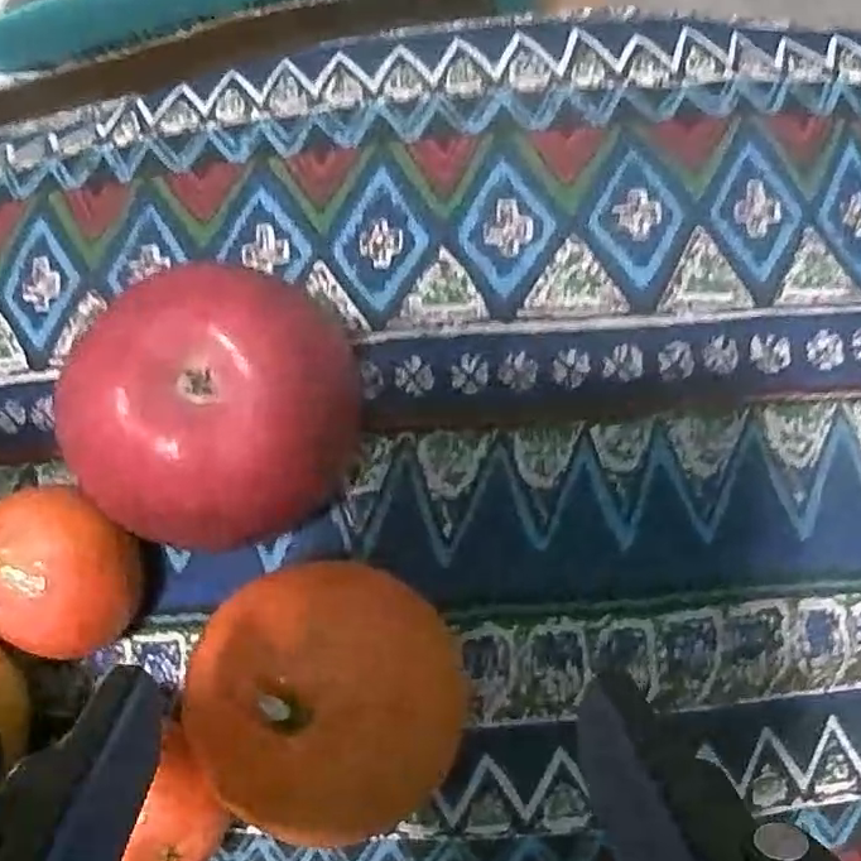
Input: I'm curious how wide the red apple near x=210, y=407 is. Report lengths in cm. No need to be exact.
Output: The red apple near x=210, y=407: about 7 cm.
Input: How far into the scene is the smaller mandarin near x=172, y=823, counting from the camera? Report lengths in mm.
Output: Approximately 163 mm.
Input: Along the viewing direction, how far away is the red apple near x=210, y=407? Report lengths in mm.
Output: Its depth is about 159 mm.
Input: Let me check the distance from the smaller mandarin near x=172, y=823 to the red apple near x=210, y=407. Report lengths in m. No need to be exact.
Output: That's roughly 0.09 m.
